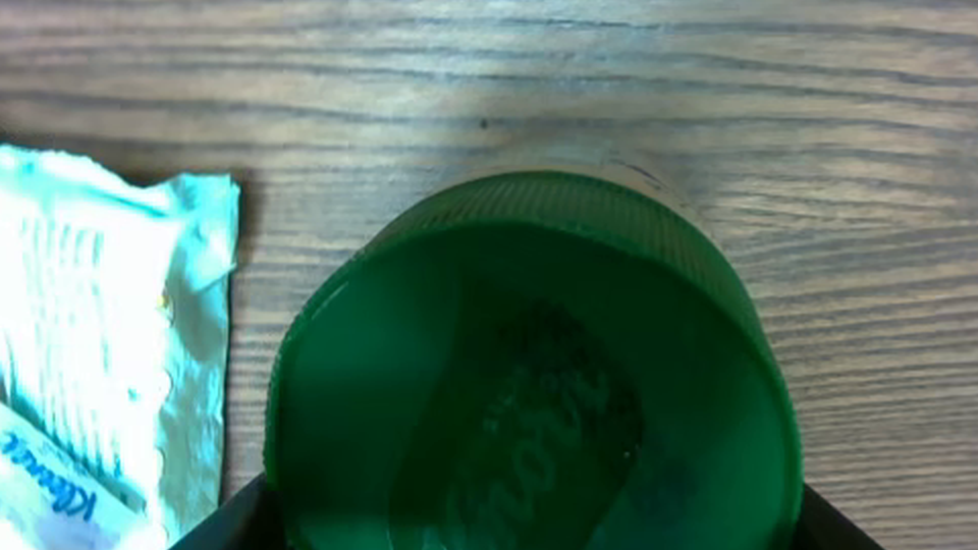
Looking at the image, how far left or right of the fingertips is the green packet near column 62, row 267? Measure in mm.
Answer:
left by 96 millimetres
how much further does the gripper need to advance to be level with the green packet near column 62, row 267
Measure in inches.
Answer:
1.9 inches
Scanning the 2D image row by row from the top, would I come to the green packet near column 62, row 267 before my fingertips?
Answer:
yes
